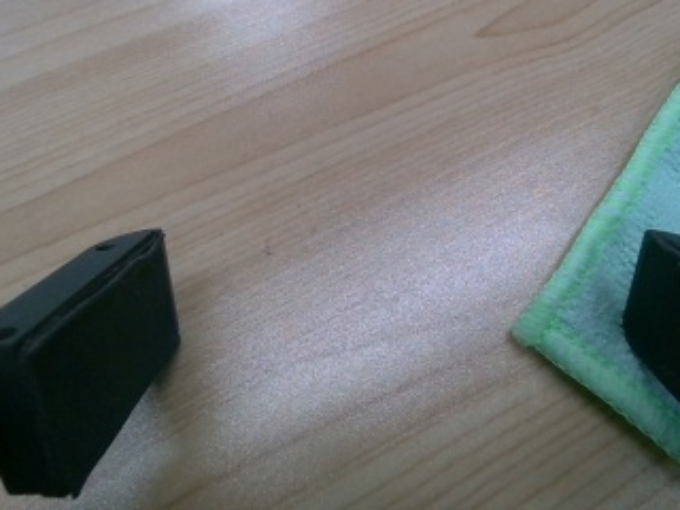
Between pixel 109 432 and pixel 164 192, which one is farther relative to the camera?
pixel 164 192

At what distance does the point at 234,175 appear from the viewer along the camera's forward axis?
0.368 ft

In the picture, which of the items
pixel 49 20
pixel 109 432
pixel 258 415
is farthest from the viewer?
pixel 49 20

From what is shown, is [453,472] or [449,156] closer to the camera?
[453,472]

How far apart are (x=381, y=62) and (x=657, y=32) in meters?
0.081

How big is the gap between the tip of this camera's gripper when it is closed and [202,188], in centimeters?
5.2

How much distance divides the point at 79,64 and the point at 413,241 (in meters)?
0.102

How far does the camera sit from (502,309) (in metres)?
0.096

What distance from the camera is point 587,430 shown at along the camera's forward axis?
86mm

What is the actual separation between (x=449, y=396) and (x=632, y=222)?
53 mm

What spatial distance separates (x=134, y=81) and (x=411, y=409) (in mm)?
108

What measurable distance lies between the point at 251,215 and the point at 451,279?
47mm

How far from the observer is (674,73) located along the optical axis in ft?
0.393

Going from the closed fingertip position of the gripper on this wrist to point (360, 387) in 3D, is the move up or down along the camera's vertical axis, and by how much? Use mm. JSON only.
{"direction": "down", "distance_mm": 24}

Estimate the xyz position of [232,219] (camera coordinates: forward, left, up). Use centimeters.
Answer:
(10.7, 2.4, 0.8)

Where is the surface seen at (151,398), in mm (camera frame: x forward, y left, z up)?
(93, 37, -28)

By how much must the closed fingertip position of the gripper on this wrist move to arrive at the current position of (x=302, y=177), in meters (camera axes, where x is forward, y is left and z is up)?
(0.001, 0.026, 0.021)

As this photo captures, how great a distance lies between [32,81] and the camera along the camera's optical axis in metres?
0.126

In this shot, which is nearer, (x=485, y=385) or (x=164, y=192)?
(x=485, y=385)

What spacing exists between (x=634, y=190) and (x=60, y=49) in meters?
0.151

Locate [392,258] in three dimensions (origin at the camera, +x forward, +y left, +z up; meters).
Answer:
(0.102, -0.012, -0.001)

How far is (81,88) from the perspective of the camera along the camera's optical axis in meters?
0.125

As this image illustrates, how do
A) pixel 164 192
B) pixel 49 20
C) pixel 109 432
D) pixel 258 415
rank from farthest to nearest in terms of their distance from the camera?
1. pixel 49 20
2. pixel 164 192
3. pixel 258 415
4. pixel 109 432

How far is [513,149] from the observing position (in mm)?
112

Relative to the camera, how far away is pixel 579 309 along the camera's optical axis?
0.280 ft

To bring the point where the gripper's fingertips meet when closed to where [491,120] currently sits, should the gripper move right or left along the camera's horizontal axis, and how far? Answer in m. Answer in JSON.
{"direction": "right", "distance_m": 0.022}

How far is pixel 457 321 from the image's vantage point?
96 millimetres
